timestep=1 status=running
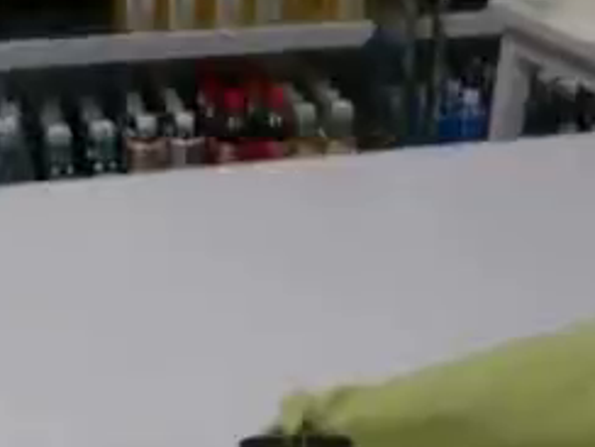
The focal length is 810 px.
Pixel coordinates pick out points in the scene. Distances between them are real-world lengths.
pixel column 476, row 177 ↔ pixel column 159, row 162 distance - 32.2 inches
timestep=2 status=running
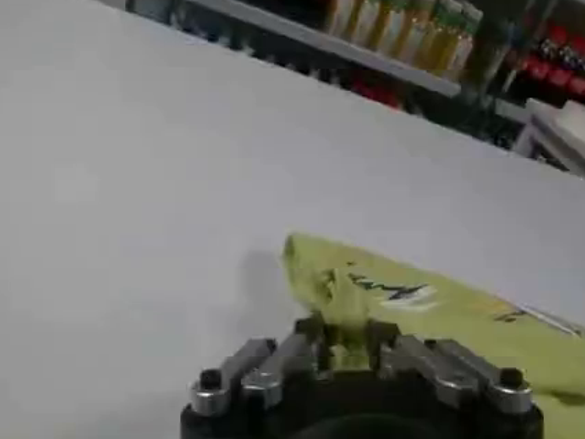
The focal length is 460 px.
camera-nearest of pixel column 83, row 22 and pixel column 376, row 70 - Pixel column 83, row 22
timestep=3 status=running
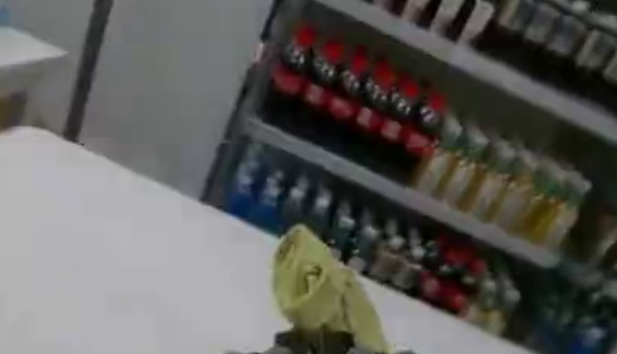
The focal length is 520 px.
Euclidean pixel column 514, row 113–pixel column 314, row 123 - 25.9 inches
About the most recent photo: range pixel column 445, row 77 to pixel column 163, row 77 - 39.4 inches
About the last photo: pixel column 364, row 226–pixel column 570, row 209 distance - 20.7 inches
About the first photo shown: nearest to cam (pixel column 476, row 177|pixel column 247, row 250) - Pixel column 247, row 250
